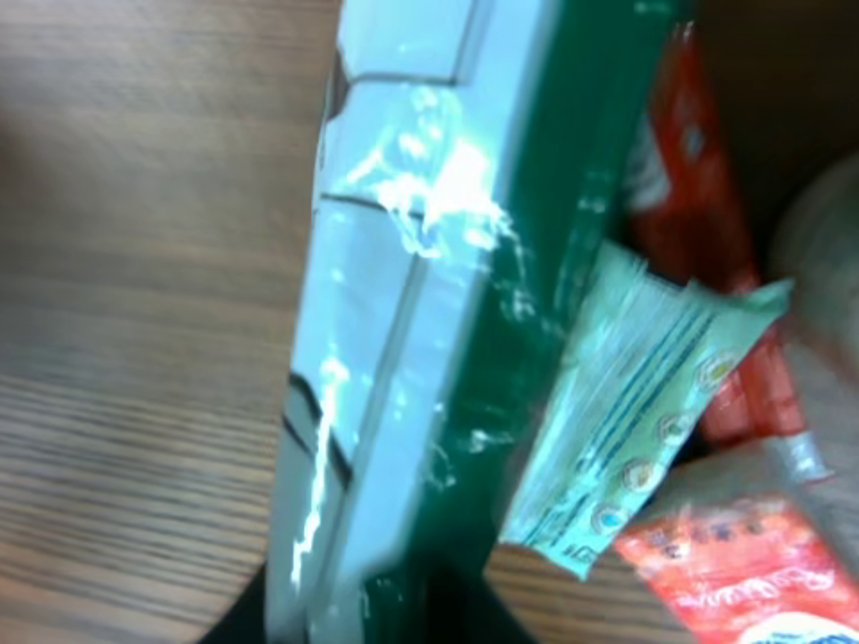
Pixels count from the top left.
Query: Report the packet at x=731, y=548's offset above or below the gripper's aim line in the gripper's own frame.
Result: down 4.7 centimetres
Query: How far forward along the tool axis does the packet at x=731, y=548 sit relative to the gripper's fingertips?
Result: 4.3 centimetres
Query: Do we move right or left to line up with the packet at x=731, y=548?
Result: right
